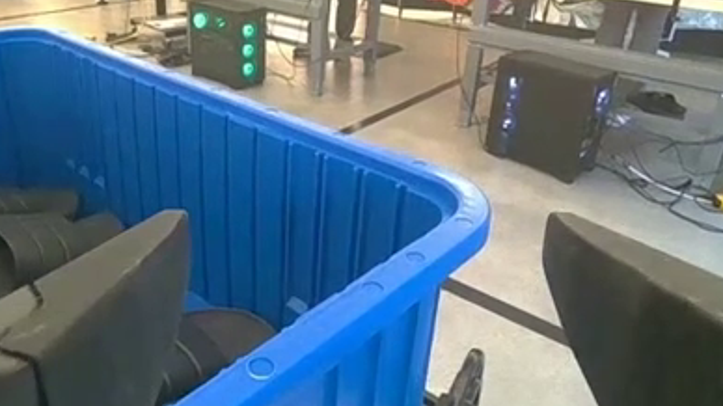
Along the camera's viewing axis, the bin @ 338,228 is 15.5 inches out.
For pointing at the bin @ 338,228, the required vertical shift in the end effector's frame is down.
